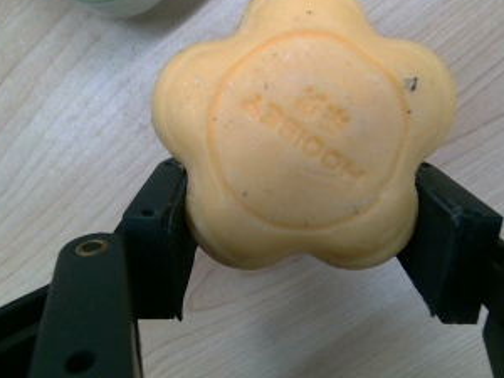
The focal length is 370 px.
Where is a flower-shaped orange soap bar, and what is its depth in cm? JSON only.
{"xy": [303, 111], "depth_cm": 6.8}
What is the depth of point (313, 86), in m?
0.07
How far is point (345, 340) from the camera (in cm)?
15.3
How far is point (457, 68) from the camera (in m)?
0.13
